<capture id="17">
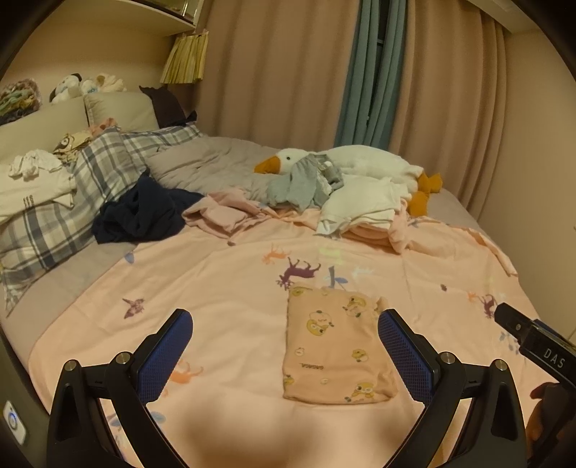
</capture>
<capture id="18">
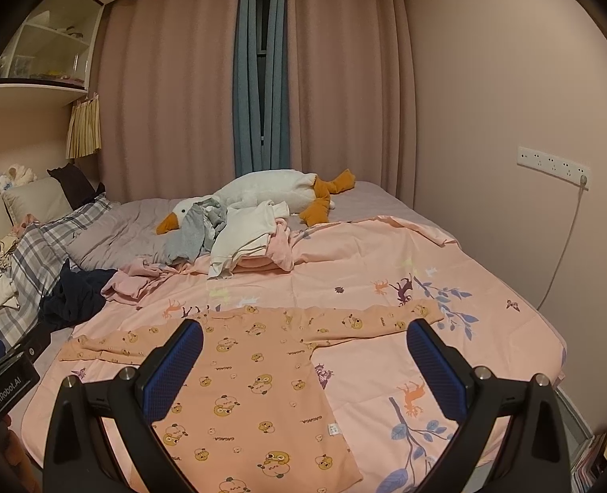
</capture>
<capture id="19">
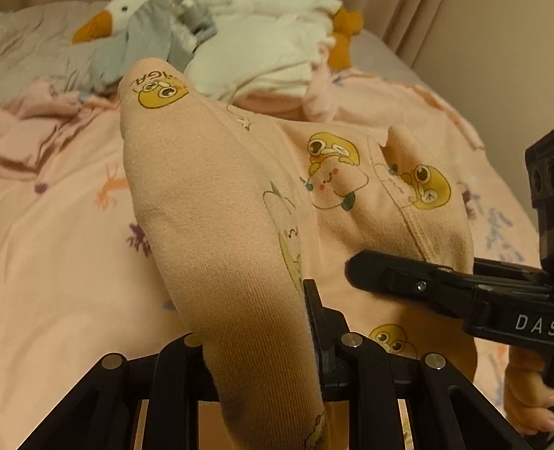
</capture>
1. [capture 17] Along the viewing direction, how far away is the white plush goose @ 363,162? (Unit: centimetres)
88.1 centimeters
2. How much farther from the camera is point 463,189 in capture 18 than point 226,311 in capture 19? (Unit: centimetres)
113.0 centimeters
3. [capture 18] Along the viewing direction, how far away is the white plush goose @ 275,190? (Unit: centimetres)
106.5 centimeters
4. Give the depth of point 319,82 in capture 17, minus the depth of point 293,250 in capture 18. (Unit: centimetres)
29.6 centimeters
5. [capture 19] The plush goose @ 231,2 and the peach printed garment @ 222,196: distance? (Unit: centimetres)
74.8 centimeters
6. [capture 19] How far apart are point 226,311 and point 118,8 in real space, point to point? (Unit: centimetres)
81.5 centimeters
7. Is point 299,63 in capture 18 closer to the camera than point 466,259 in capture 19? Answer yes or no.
no
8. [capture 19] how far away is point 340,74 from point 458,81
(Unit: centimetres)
104.4 centimeters
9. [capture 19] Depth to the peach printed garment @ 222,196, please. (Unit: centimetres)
7.9 centimeters
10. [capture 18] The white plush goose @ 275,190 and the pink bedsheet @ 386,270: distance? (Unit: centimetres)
59.7 centimeters
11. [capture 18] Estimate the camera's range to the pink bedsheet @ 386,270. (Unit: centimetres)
75.0 centimeters
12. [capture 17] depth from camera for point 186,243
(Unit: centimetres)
53.5 centimeters
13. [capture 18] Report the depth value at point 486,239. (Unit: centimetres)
104.8 centimeters
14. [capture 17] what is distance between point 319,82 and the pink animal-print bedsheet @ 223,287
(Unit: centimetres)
138.0 centimeters
